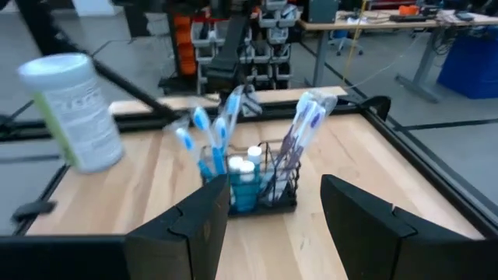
The straight-line distance between the gripper tips and the white cap near (247, 166) is 27.1 cm.
Measured from the fingertips, the toothbrush near (201, 119) is 23.7 cm away.
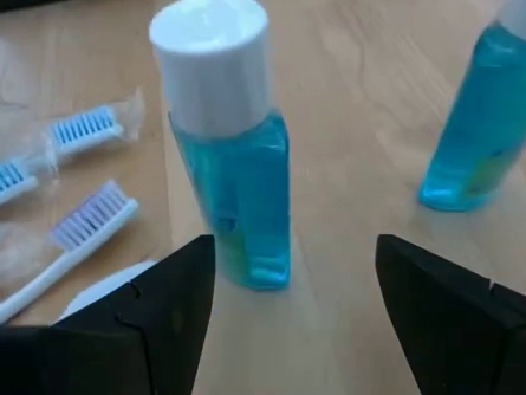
The straight-line distance between the gripper tips and the small blue bottle near (207, 32) is 6.4 cm.
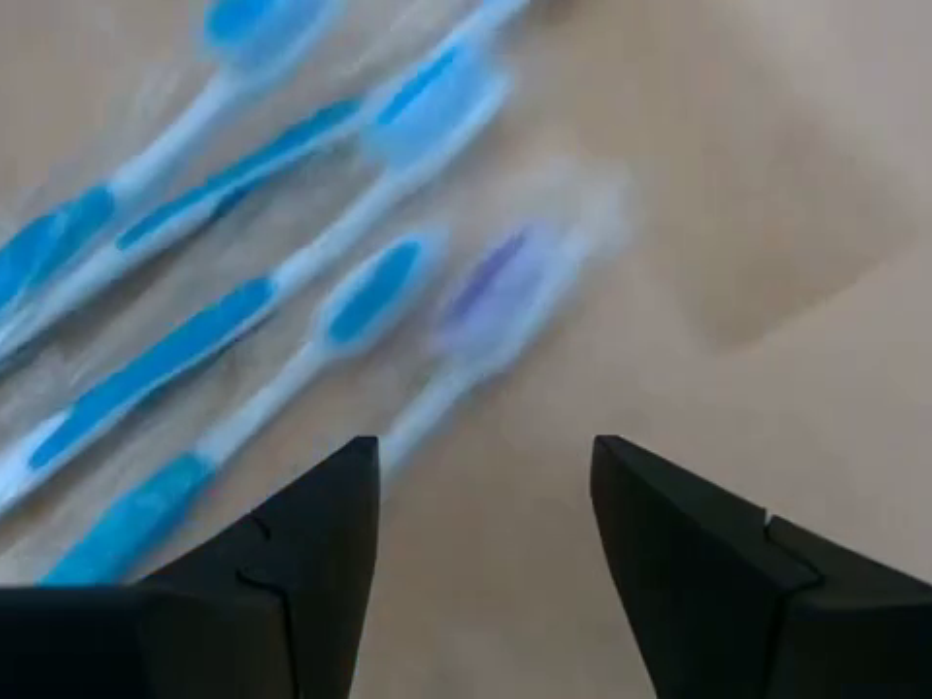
The straight-line distance between the gripper tips and the blue-and-white toothbrush near (263, 32) is 11.7 cm.
